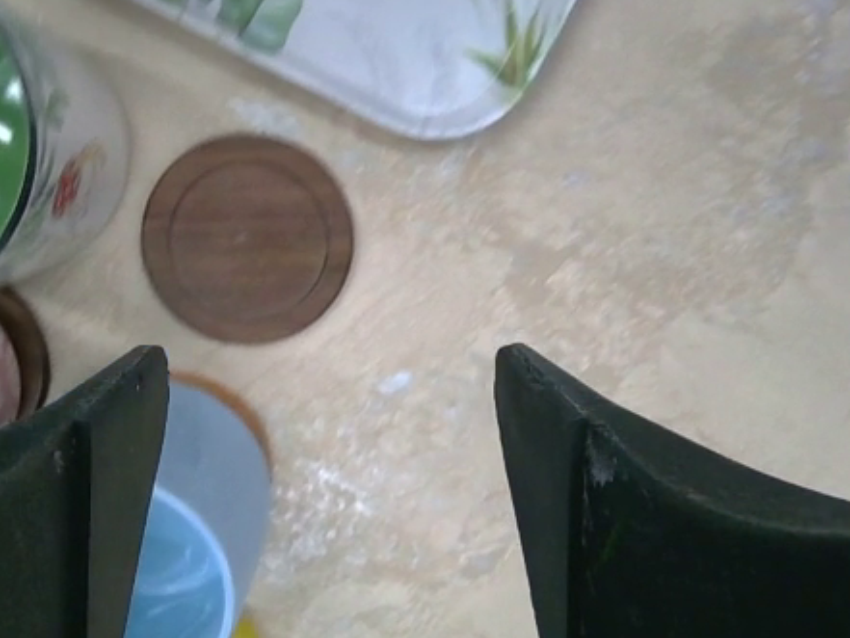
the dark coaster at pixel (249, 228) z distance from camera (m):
0.325
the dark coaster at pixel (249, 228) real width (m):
0.090
